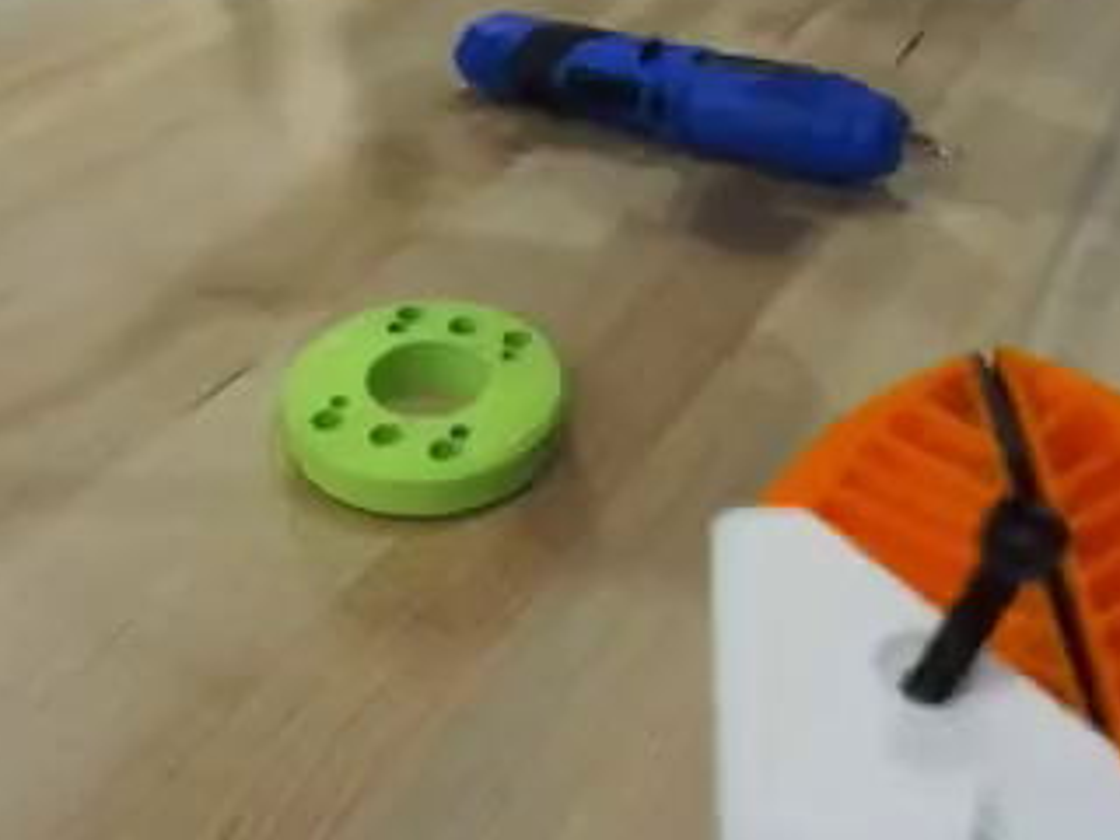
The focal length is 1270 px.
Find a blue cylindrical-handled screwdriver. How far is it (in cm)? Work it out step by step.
Position in the image: (764, 113)
Endpoints: (461, 44), (935, 153)
Apparent size = sqrt((935 - 461)**2 + (153 - 44)**2) = 486 px
Physical size ~ 22.4 cm
Depth = focal length * physical size / apparent size = 1270 * 22.4 / 486 = 58.5 cm
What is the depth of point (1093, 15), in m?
0.737
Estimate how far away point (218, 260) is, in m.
0.483
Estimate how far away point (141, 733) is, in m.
0.322
